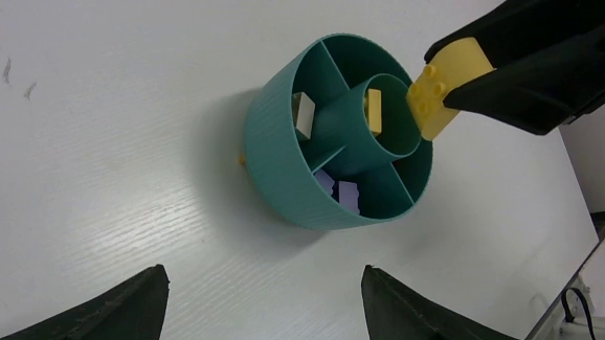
Compute the distance from the fingertips to the yellow lego at (462, 61). Report lengths in mm. Reply in plain English. Measured at the fingertips, my distance to the yellow lego at (462, 61) is 195 millimetres.
